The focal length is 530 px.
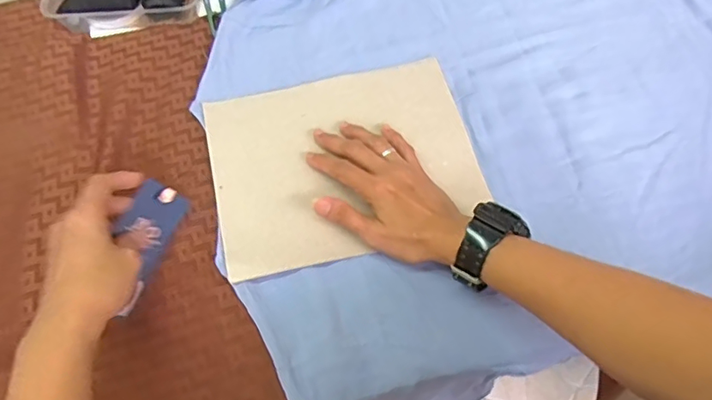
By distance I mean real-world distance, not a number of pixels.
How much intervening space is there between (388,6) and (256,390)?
0.436 m

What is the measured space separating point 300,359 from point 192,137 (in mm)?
255

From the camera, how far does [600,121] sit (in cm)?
53.8

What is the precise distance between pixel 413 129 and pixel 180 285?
27.0cm

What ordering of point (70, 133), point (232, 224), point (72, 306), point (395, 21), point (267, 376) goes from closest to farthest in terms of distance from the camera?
point (72, 306) → point (267, 376) → point (232, 224) → point (70, 133) → point (395, 21)

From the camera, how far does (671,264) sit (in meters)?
0.466

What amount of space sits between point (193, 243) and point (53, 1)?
0.343 m

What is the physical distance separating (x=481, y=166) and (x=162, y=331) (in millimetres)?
333

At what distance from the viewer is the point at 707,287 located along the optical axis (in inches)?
18.12

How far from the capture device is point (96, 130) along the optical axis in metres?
0.545

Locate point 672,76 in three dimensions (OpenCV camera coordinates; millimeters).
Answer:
(335, -130, 557)

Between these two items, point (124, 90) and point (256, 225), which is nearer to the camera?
point (256, 225)

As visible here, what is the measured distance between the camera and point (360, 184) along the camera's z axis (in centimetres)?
47.1

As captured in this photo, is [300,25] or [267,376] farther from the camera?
[300,25]

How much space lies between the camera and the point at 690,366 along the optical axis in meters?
0.307

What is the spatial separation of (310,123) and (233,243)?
14.9 centimetres

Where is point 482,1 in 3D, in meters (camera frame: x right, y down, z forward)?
(0.147, -0.231, 0.614)

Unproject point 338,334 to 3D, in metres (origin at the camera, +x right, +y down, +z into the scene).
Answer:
(-0.015, 0.112, 0.442)

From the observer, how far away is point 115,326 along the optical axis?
0.457 metres

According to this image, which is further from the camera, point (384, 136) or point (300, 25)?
point (300, 25)

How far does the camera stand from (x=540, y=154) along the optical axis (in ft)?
1.711

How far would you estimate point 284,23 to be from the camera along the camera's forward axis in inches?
23.69

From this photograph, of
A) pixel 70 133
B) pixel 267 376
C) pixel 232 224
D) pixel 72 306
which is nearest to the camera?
pixel 72 306
